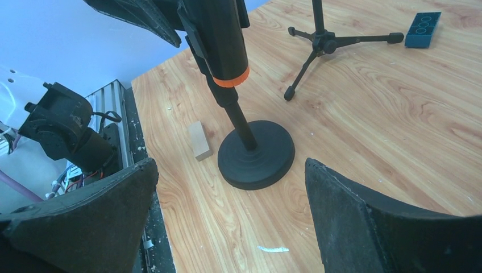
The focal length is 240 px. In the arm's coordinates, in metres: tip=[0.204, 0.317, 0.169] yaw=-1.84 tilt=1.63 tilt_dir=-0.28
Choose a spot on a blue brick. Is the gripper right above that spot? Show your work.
Blue brick: pixel (417, 39)
Going straight down, the gripper lands at: (282, 248)
Offset right in the image ≈ 0.242 m
Offset up in the image ≈ 0.265 m
Image right, in the arm's axes = (cos(yaw), sin(yaw)) = (cos(-1.84), sin(-1.84)) = (-0.266, -0.964)
Image up, in the arm's axes = (-sin(yaw), cos(yaw)) = (0.964, -0.266)
Move = offset right × image right + offset up × image up = 0.242 × (-0.266, -0.964) + 0.265 × (0.964, -0.266) = (0.191, -0.304) m
New position = tip + move = (0.204, 0.317) + (0.191, -0.304) = (0.395, 0.013) m
Distance to move = √(0.191² + (-0.304)²) = 0.359 m
Lined up (within 0.02 m)? 0.359 ≥ 0.02, so no
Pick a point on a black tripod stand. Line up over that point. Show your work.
Black tripod stand: pixel (325, 42)
Going straight down, the gripper lands at: (282, 248)
Offset right in the image ≈ 0.118 m
Offset up in the image ≈ 0.303 m
Image right, in the arm's axes = (cos(yaw), sin(yaw)) = (cos(-1.84), sin(-1.84)) = (-0.266, -0.964)
Image up, in the arm's axes = (-sin(yaw), cos(yaw)) = (0.964, -0.266)
Move = offset right × image right + offset up × image up = 0.118 × (-0.266, -0.964) + 0.303 × (0.964, -0.266) = (0.261, -0.194) m
New position = tip + move = (0.204, 0.317) + (0.261, -0.194) = (0.465, 0.123) m
Distance to move = √(0.261² + (-0.194)²) = 0.325 m
Lined up before the move (within 0.02 m)? 0.325 ≥ 0.02, so no
